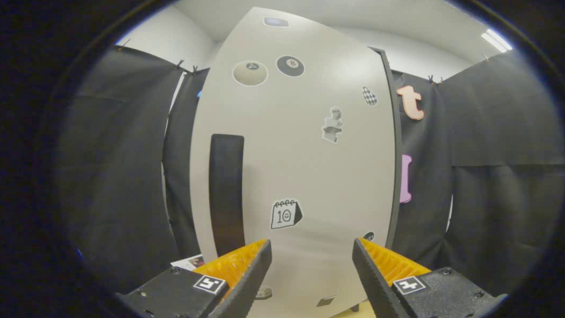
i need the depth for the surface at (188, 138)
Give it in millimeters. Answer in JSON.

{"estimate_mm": 960}

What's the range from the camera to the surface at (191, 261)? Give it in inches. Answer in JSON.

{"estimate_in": 21.9}

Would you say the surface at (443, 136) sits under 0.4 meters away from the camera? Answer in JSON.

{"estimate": false}

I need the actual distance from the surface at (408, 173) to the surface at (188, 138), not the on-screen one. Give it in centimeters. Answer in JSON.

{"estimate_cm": 132.6}

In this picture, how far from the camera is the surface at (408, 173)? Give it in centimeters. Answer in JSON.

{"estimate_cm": 80.6}

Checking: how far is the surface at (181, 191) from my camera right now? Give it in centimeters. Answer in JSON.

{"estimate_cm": 90.7}

